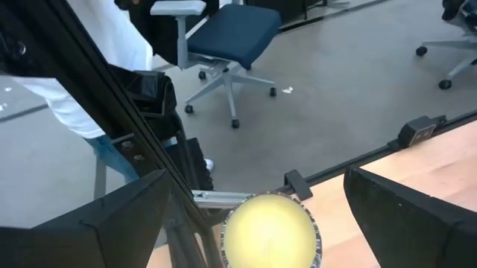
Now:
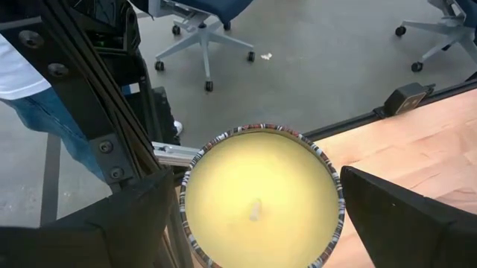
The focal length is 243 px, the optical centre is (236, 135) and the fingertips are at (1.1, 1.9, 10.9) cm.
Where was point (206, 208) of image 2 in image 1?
[237, 248]
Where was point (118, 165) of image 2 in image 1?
[174, 216]
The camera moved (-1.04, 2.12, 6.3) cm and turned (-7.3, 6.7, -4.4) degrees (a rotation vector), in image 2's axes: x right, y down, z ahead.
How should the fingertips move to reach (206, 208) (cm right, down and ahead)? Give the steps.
In image 1: (237, 248)
Lens distortion: small
With the camera's turn undone = (237, 248) rotated by (7.3, -6.7, 4.4) degrees = (202, 212)
Shift in x = 202 − 206 = -4 px, too small to triangulate
Depth ≈ 9.0 cm
Right of the camera = (x − centre x) × depth / focal length = (206 − 236) × 9.0 / 243 = -1.1 cm
Down from the camera = (y − centre y) × depth / focal length = (208 − 135) × 9.0 / 243 = 2.7 cm
Offset = (right, down, depth) − fingertips = (-1.1, 2.7, 9.0) − (1.1, 1.9, 10.9) = (-2.2, 0.8, -1.9) cm
Between the fingers? maybe
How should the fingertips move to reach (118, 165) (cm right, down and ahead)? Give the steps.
In image 1: (174, 216)
Lens distortion: small
With the camera's turn undone = (174, 216) rotated by (7.3, -6.7, 4.4) degrees = (140, 179)
Shift in x = 140 − 118 = 22 px
Pixels from centre = 140 − 236 = -96 px
Depth = (focal length × move right − pixels from centre × move ahead) / shift = (243 × (-1.04) − (-96) × 6.3) / 22 = (-252.72 − (-604.8)) / 22 = 352.08 / 22 = 16.0 cm
Right of the camera = (x − centre x) × depth / focal length = (118 − 236) × 16.0 / 243 = -7.8 cm
Down from the camera = (y − centre y) × depth / focal length = (165 − 135) × 16.0 / 243 = 2.0 cm
Offset = (right, down, depth) − fingertips = (-7.8, 2.0, 16.0) − (1.1, 1.9, 10.9) = (-8.9, 0.1, 5.1) cm
Between the fingers? no
